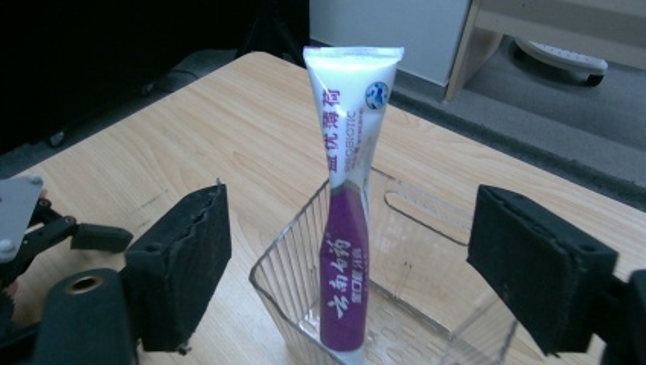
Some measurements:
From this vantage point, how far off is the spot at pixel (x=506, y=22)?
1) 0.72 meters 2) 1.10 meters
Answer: 2
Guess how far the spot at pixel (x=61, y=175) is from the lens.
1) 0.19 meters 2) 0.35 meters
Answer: 2
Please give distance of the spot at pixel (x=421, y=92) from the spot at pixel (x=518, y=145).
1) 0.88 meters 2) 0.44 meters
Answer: 2
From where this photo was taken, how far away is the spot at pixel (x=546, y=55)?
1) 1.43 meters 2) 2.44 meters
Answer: 1
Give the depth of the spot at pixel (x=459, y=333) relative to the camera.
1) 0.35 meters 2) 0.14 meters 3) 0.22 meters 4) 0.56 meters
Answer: 3
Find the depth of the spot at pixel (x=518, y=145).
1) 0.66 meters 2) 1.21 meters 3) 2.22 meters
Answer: 2
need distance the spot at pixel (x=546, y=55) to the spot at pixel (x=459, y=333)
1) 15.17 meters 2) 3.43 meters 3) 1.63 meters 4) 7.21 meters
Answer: 3
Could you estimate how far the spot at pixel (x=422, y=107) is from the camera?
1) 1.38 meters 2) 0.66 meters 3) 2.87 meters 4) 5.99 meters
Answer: 1
